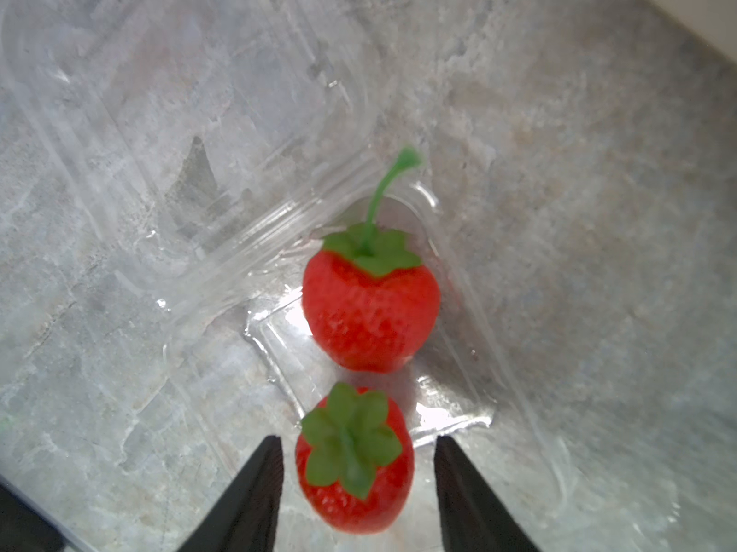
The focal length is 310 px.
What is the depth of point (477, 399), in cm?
11.5
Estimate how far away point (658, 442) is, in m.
0.104
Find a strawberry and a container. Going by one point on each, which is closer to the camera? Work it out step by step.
Strawberry: pixel (353, 453), depth ~ 8.8 cm
Container: pixel (200, 112), depth ~ 11.7 cm
Comparison: 8.8 < 11.7
Closer: strawberry
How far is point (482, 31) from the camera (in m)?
0.093
